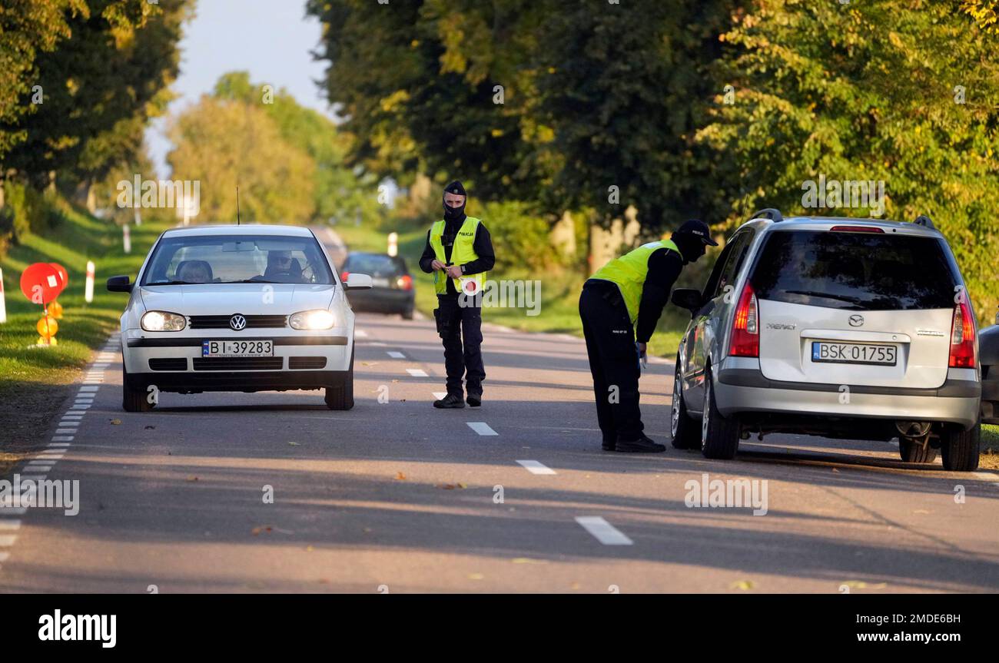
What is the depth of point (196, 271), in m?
17.305
